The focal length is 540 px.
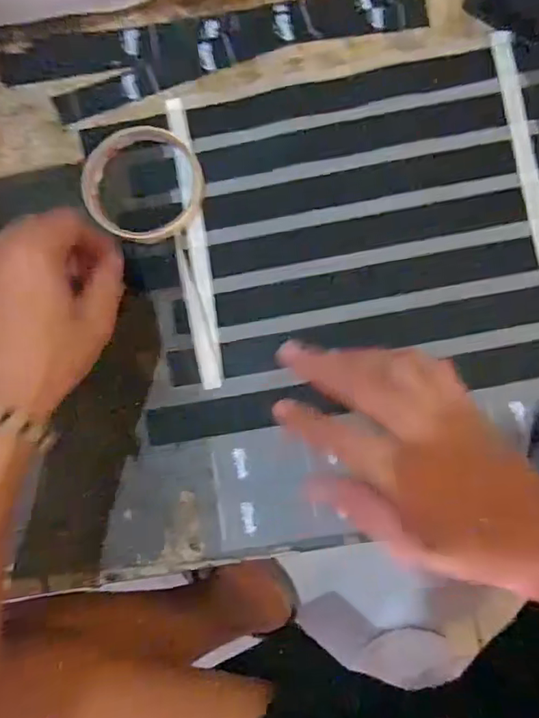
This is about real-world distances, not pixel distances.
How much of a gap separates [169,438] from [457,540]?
198mm

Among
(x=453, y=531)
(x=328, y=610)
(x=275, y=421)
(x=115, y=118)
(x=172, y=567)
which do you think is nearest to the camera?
(x=453, y=531)

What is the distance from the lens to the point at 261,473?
1.203 feet

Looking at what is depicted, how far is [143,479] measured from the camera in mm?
377

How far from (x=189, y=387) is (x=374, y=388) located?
5.59 inches

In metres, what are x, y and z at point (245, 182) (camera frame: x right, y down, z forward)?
(-0.018, -0.132, 0.403)

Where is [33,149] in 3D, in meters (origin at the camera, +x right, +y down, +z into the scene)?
(-0.179, -0.159, 0.413)

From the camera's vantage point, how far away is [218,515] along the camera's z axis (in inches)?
14.42

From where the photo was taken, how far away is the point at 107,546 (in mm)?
372

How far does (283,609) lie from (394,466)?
467 mm

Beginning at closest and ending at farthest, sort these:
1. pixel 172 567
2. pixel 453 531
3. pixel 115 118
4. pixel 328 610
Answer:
pixel 453 531, pixel 172 567, pixel 115 118, pixel 328 610

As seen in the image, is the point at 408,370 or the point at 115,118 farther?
the point at 115,118

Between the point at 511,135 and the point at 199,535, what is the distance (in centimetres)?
35.4

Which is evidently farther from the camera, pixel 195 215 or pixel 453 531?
pixel 195 215

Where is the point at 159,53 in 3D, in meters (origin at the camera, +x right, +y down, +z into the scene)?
(-0.084, -0.234, 0.413)

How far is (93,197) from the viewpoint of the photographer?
39.7cm

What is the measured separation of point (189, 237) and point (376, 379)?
7.24 inches

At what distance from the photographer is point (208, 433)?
371 mm

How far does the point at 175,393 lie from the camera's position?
0.377 meters

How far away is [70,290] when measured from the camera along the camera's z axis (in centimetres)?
30.7

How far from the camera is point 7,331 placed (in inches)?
10.94

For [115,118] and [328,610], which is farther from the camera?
[328,610]

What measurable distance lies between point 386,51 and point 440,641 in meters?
0.689
